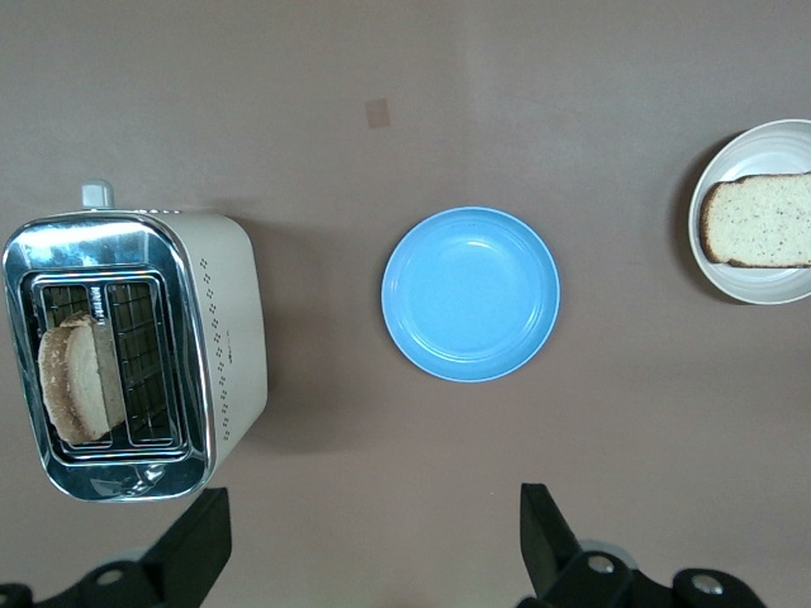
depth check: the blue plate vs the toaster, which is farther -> the blue plate
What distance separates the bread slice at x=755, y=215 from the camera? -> 21 inches
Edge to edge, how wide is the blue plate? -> 8 inches
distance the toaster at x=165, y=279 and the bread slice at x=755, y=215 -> 24 inches
